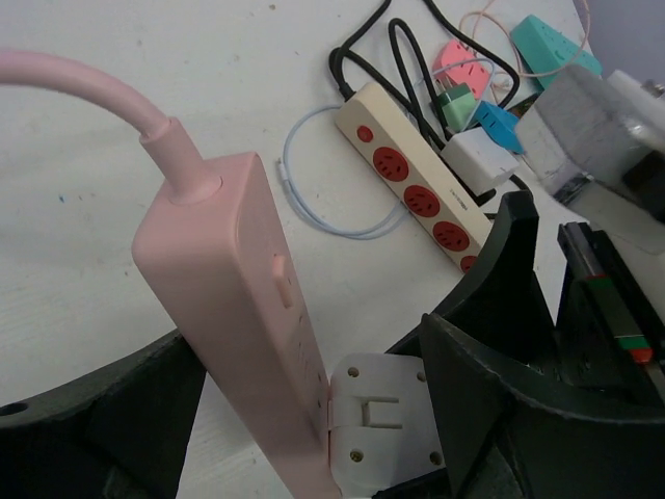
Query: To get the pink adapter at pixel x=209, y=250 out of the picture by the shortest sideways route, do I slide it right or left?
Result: Left.
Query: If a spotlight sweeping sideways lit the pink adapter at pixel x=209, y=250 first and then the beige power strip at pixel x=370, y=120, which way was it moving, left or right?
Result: Right.
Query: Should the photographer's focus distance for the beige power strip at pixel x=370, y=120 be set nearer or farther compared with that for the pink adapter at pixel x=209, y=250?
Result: Farther.
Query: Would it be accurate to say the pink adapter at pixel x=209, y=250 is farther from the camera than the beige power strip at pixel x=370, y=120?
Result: No.
